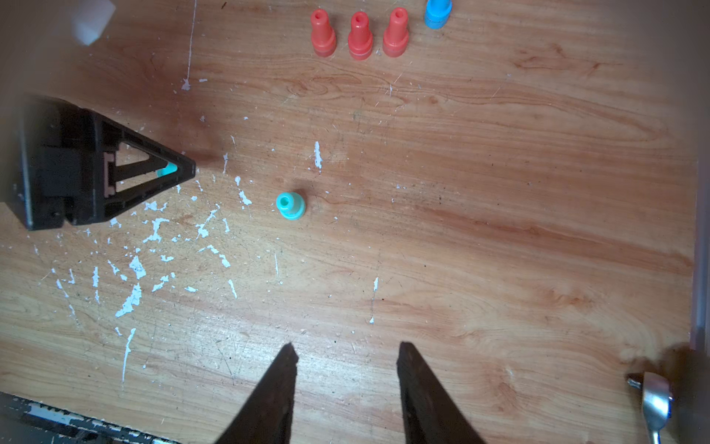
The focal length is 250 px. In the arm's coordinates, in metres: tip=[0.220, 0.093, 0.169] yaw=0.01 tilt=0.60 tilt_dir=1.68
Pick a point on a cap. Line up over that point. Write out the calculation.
Cap: pixel (168, 171)
Where the gripper would land: (359, 292)
Gap right in the image: about -0.187 m
Gap up in the image: about 0.110 m
Image right, in the arm's axes = (cos(yaw), sin(yaw)) = (cos(0.01), sin(0.01)) = (1.000, 0.010)
Image up, in the arm's axes = (-sin(yaw), cos(yaw)) = (-0.010, 1.000)
Move = gap right * image right + gap up * image up = -0.187 * (1.000, 0.010) + 0.110 * (-0.010, 1.000) = (-0.188, 0.108) m
New position = tip + move = (0.220, 0.093) + (-0.188, 0.108) = (0.032, 0.201) m
Distance to move = sqrt((-0.188)^2 + 0.108^2) = 0.217 m
Lined up before the move (within 0.02 m)? 0.217 >= 0.02, so no
